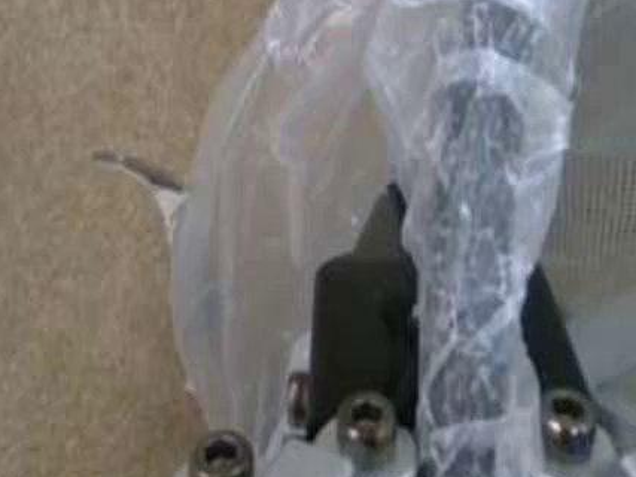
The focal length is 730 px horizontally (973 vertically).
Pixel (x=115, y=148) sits 441 millimeters from the camera.
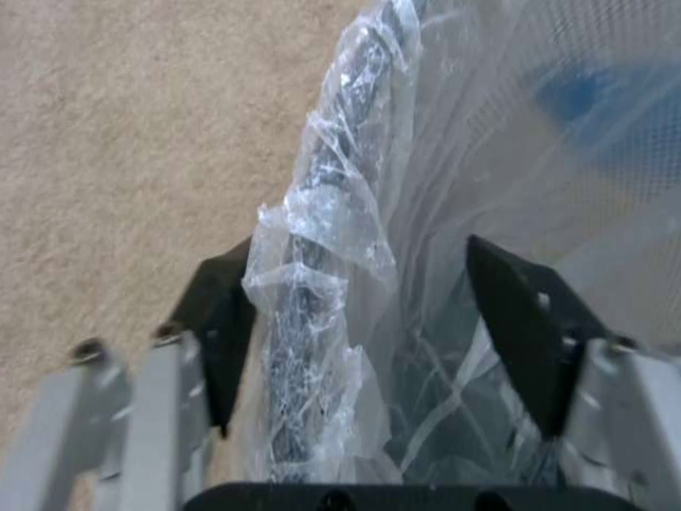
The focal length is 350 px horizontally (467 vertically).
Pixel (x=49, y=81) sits 376 millimeters from the camera.
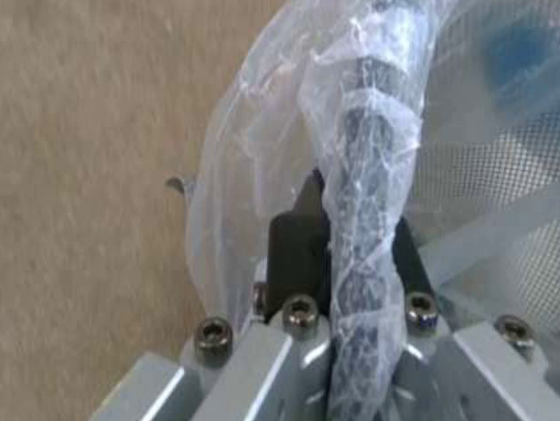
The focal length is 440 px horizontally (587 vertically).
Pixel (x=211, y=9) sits 481 millimeters from the camera.
